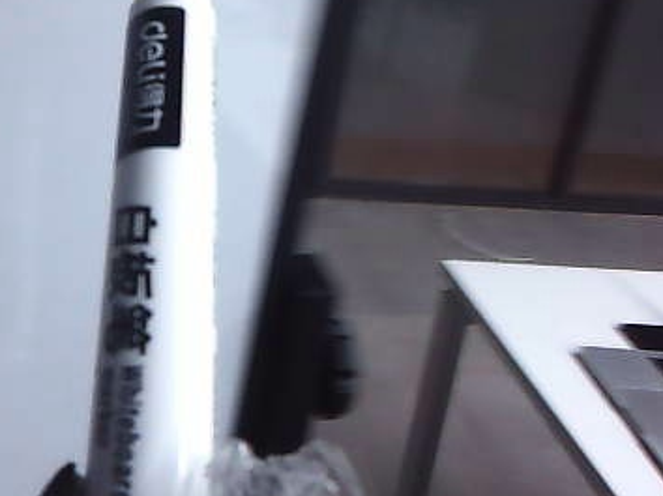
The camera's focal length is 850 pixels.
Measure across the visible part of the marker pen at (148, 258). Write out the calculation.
True span ≈ 1.3 cm
Endpoints: (107, 255), (211, 265)
Apparent span = √((211 − 107)² + (265 − 255)²) = 104 px
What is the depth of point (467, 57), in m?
3.37
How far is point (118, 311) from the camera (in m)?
0.10
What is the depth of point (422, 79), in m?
3.39
